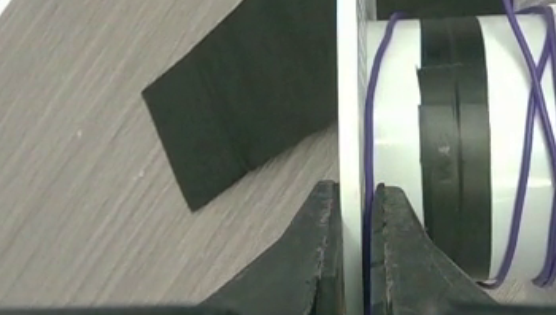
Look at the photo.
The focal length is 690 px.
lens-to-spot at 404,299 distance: 0.082 metres.
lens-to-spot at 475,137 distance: 0.171 metres.
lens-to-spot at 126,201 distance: 0.529 metres.
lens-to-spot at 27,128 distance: 0.592 metres.
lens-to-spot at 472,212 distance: 0.176 metres.
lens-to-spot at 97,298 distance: 0.522 metres.
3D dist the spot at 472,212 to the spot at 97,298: 0.398 metres.
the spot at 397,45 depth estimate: 0.182 metres.
